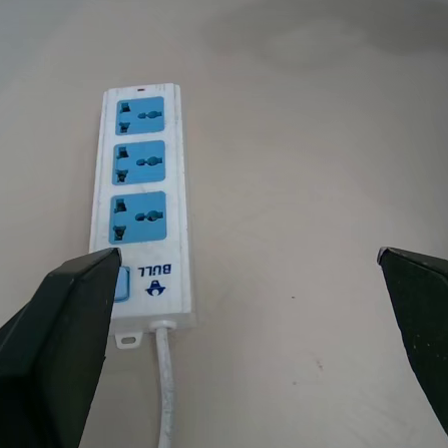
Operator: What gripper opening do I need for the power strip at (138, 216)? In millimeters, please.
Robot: 54
